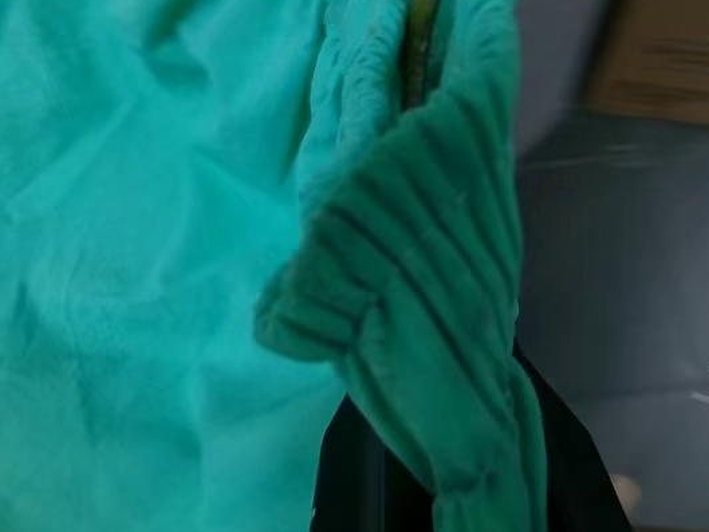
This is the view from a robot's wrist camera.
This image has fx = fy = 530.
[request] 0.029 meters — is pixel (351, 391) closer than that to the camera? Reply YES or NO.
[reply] NO.
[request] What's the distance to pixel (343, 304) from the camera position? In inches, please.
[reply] Somewhere near 2.4 inches.
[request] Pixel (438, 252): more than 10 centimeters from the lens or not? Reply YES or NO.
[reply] NO.
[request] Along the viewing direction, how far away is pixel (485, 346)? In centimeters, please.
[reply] Depth: 6.2 centimeters.
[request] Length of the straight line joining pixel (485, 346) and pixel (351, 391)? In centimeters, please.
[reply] I'd say 1.7 centimeters.
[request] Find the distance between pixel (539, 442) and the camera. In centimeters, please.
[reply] Its depth is about 6.2 centimeters.
